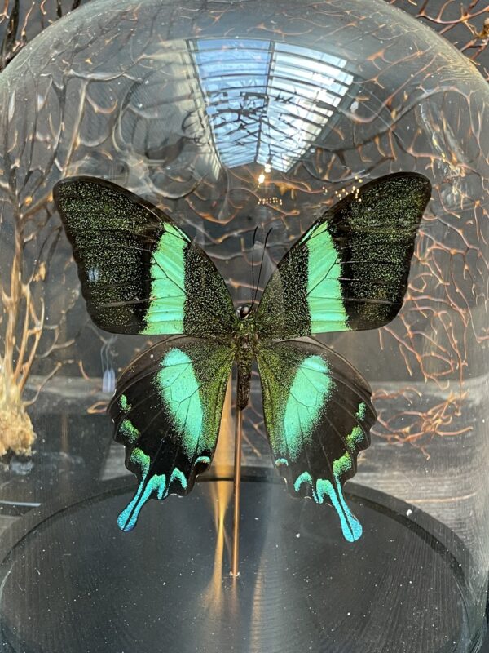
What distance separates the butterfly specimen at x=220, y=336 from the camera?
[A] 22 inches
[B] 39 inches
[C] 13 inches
[C]
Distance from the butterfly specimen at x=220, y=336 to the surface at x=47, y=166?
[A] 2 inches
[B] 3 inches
[B]
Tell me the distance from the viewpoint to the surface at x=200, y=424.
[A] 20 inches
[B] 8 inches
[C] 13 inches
[C]
